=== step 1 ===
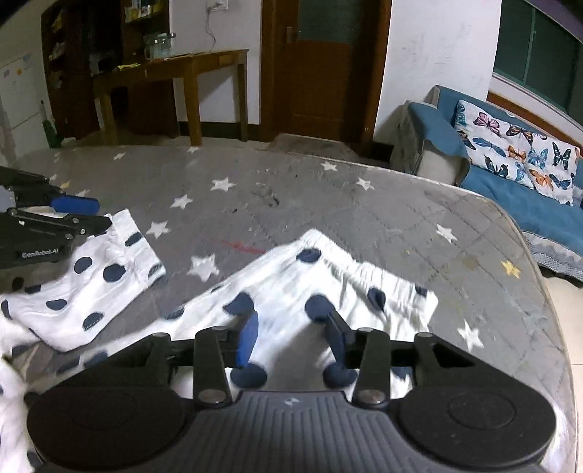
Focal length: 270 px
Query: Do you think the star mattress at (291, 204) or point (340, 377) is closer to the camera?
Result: Going with point (340, 377).
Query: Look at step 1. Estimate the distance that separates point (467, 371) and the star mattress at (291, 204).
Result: 8.9 in
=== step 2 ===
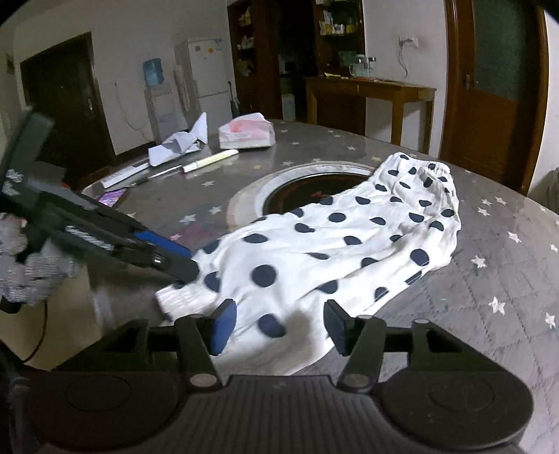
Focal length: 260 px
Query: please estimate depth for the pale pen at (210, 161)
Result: 21.0 in or so.
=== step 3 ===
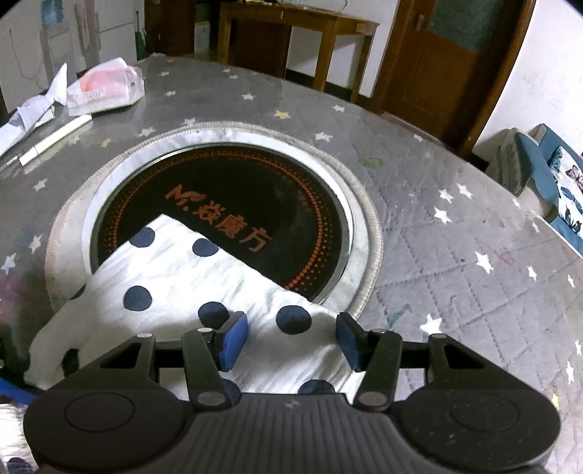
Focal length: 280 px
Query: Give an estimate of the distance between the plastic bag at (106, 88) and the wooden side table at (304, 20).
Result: That's roughly 48.0 in.
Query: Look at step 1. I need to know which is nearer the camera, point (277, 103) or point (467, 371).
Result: Looks like point (467, 371).
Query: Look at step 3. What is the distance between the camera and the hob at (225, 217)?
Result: 9.3 in from the camera.
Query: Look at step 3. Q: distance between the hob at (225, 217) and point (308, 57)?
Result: Roughly 88.5 in.
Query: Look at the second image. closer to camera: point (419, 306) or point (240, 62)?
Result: The closer one is point (419, 306).
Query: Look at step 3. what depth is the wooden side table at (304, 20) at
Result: Its depth is about 42.4 in.
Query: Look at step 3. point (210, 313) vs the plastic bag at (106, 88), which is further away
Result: The plastic bag at (106, 88), by depth.
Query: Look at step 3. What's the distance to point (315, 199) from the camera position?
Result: 10.4 in.
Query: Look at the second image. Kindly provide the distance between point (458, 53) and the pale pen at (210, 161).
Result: Looks like 82.5 in.
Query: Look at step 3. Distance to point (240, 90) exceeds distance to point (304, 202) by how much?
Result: 6.0 in behind.
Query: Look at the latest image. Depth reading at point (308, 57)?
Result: Close to 75.8 in.
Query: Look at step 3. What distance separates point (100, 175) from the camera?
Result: Looks like 9.8 in.
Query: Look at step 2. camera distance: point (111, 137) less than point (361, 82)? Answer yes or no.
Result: No
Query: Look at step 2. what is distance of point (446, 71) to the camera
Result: Maybe 54.8 in.
